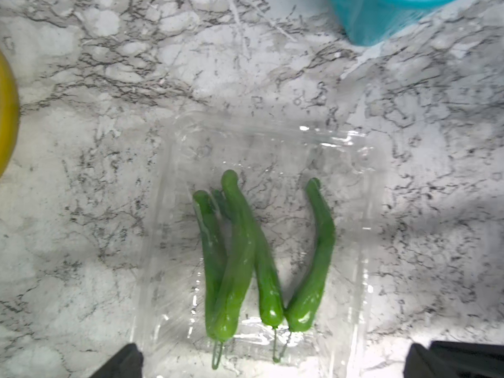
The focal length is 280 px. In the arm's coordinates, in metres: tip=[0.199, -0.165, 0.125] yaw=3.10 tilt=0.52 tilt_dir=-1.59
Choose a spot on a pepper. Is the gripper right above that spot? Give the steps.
Pepper: pixel (239, 268)
Going straight down, the gripper lands at: (266, 284)
Offset right in the image ≈ -0.019 m
Offset up in the image ≈ 0.012 m
Image right, in the arm's axes = (cos(yaw), sin(yaw)) = (cos(3.10), sin(3.10)) = (-0.999, 0.042)
Image up, in the arm's axes = (-sin(yaw), cos(yaw)) = (-0.042, -0.999)
Move = offset right × image right + offset up × image up = -0.019 × (-0.999, 0.042) + 0.012 × (-0.042, -0.999) = (0.018, -0.013) m
Goal = tip + move = (0.199, -0.165) + (0.018, -0.013) = (0.217, -0.178) m
Length of the move = √(0.018² + (-0.013)²) = 0.022 m
Lined up (within 0.02 m)? 0.022 ≥ 0.02, so no
